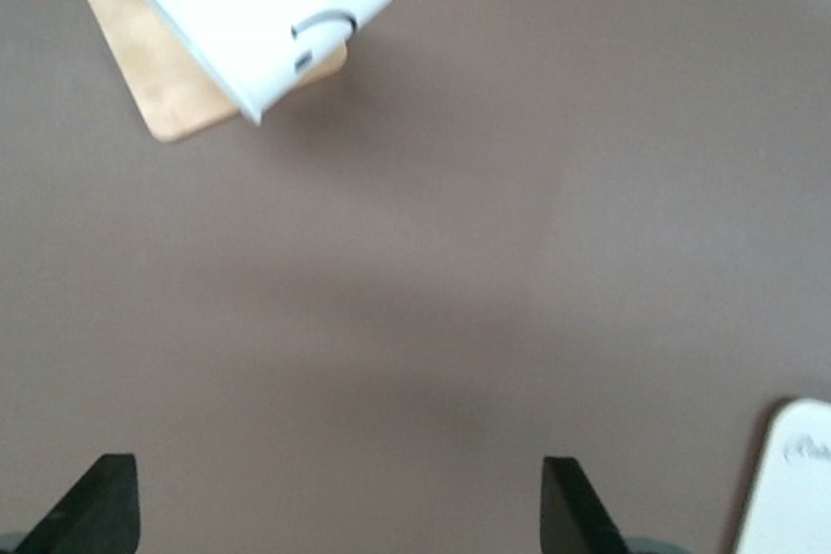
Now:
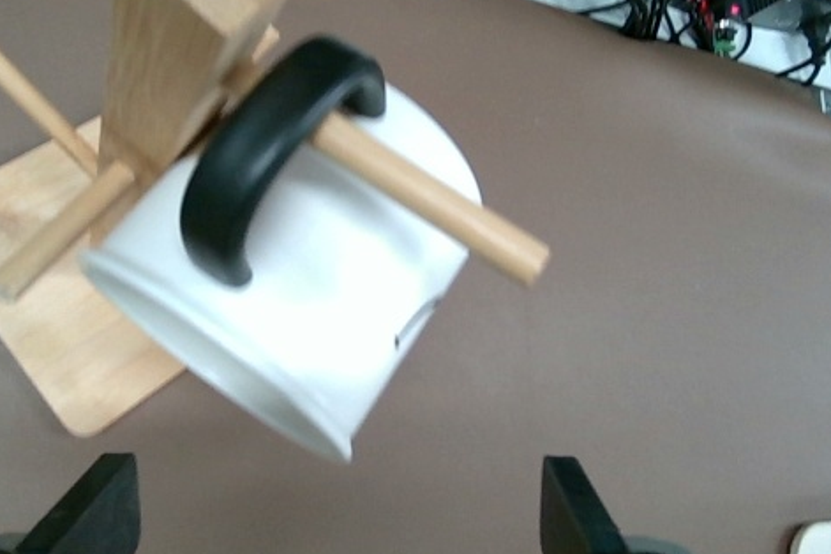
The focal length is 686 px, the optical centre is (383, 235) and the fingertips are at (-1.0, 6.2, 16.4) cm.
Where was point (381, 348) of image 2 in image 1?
[280, 35]
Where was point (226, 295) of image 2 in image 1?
out of view
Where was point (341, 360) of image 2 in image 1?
[247, 34]
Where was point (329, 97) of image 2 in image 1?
out of view
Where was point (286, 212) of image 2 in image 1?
out of view
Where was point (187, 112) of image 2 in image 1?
out of view
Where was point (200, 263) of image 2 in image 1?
out of view
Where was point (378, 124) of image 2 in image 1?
out of view
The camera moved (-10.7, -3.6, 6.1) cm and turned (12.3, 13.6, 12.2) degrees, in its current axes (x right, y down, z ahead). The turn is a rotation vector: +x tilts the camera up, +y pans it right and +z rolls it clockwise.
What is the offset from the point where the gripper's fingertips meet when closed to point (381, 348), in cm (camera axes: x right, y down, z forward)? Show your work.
In image 1: (280, 35)
Lens distortion: small
Without the rotation = (280, 35) rotated by (-12.3, -13.6, -12.2) degrees = (85, 223)
Disparity in x = 85 − 381 = -296 px
Pixels from centre = 85 − 383 = -298 px
Depth = (focal length × move right − pixels from centre × move ahead) ÷ disparity = (686 × (-10.7) − (-298) × 6.1) ÷ (-296) = (-7340.2 − (-1817.8)) ÷ (-296) = -5522.4 ÷ (-296) = 18.7 cm
Right of the camera = (x − centre x) × depth ÷ focal length = (381 − 383) × 18.7 ÷ 686 = -0.1 cm
Down from the camera = (y − centre y) × depth ÷ focal length = (348 − 235) × 18.7 ÷ 686 = 3.1 cm
From the fingertips = (right, down, depth) − fingertips = (-0.1, 3.1, 18.7) − (-1.0, 6.2, 16.4) = (0.9, -3.1, 2.3) cm
Would closing now pinch that exact spot? no
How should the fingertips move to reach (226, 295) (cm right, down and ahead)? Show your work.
In image 1: out of view, so can't triangulate
Estimated depth ≈ 16.1 cm
Right of the camera = (x − centre x) × depth ÷ focal length = (226 − 383) × 16.1 ÷ 686 = -3.7 cm
Down from the camera = (y − centre y) × depth ÷ focal length = (295 − 235) × 16.1 ÷ 686 = 1.4 cm
From the fingertips = (right, down, depth) − fingertips = (-3.7, 1.4, 16.1) − (-1.0, 6.2, 16.4) = (-2.7, -4.8, -0.3) cm
Would closing now pinch that exact spot? no
